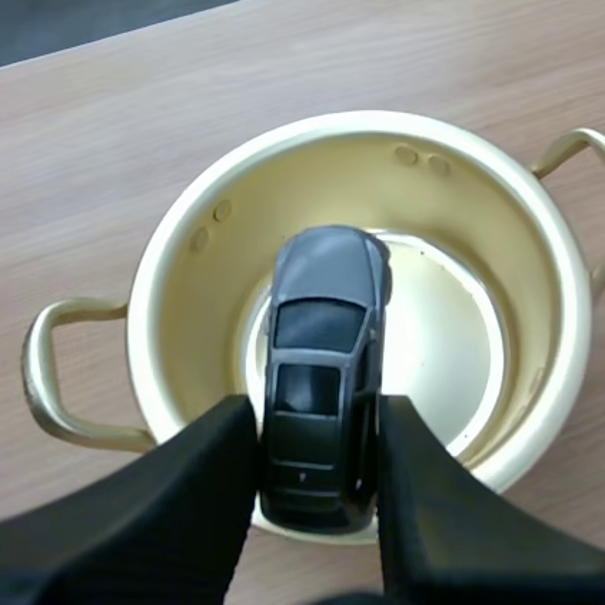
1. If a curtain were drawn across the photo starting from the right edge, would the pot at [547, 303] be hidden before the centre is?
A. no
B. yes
B. yes
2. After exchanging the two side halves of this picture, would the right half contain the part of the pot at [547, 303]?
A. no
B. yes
A. no
